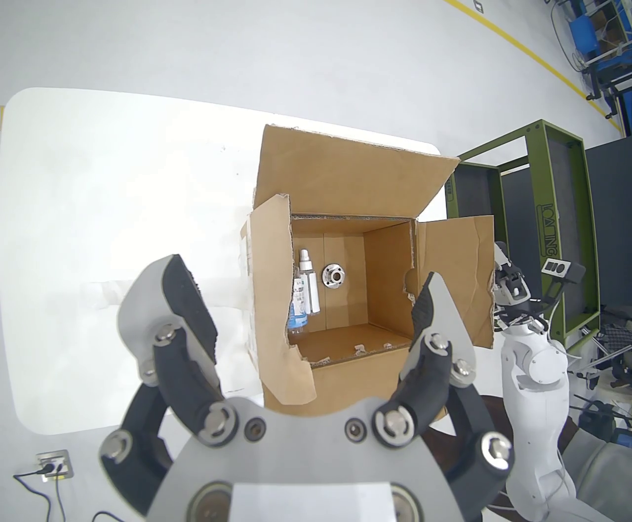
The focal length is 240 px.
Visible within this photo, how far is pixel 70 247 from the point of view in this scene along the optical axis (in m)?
0.370

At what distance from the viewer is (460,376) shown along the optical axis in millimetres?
79

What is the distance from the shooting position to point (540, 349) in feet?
1.357

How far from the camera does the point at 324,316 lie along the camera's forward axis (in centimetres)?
53.6

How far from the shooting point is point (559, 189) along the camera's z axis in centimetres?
64.6

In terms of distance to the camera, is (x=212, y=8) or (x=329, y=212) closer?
(x=329, y=212)

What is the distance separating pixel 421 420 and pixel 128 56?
56.83 inches

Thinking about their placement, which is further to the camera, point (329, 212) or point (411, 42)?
point (411, 42)

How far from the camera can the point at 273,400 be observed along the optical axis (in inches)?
12.43

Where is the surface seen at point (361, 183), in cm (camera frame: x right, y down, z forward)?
(7.7, -11.3, 33.5)

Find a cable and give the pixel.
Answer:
(52,463)

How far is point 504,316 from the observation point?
1.439 feet

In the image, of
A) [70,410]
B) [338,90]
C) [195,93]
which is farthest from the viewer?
[338,90]

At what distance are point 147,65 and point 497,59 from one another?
2770 mm

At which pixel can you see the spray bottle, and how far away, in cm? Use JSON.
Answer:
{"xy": [309, 286], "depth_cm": 49.2}

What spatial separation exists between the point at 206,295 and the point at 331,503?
0.450 m

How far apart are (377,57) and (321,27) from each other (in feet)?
1.275

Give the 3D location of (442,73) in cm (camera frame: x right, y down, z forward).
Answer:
(97.3, -136.5, 160.3)

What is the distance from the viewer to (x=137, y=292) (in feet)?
0.275
